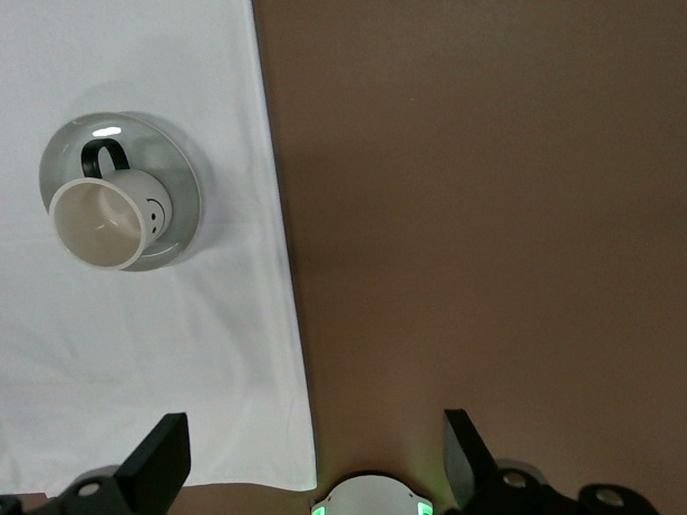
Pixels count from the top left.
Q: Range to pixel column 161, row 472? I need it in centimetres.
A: approx. 12.6 centimetres
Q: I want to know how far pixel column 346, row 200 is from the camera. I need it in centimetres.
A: approx. 49.7 centimetres
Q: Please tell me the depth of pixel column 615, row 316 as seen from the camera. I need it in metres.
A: approx. 0.533 metres
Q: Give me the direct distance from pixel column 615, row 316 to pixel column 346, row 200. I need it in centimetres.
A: approx. 36.5 centimetres
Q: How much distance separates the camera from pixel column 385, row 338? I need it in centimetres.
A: approx. 55.8 centimetres
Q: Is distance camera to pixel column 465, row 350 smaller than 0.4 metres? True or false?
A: false
